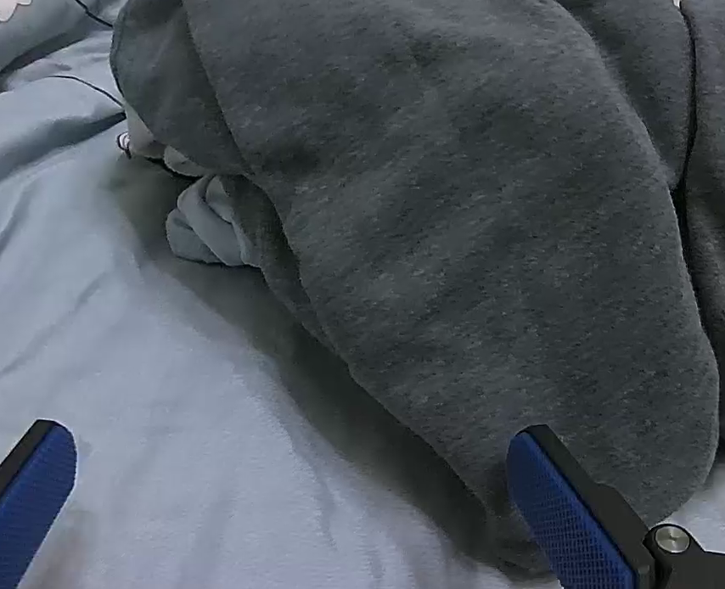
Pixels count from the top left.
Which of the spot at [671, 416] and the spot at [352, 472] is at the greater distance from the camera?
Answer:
the spot at [352, 472]
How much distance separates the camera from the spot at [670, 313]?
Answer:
11.8 cm
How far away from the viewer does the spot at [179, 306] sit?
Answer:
19.9 cm
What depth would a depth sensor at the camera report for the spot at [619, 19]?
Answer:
14.0 cm
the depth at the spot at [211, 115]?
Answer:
15.9 cm
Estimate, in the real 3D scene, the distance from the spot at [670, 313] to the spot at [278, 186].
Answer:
11.4 cm
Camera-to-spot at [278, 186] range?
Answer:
14.5 cm
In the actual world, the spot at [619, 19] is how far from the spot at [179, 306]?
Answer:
19.5 cm
